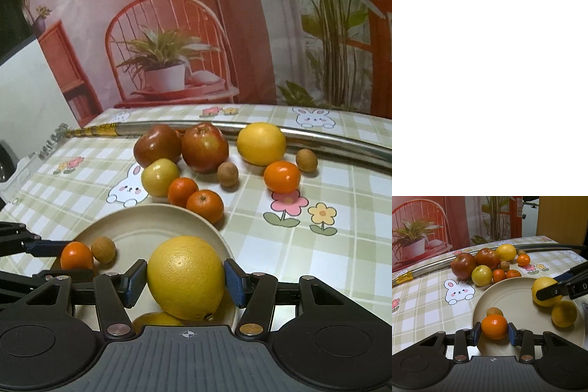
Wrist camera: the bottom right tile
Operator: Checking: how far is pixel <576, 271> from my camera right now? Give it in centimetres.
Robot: around 16.3 centimetres
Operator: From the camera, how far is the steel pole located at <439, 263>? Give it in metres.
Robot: around 0.317 metres
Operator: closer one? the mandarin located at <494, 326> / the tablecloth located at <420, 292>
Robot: the mandarin
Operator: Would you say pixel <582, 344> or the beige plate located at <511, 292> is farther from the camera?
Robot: the beige plate located at <511, 292>
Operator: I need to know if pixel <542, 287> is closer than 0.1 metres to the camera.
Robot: no
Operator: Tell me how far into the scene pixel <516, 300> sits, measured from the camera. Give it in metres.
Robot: around 0.216 metres
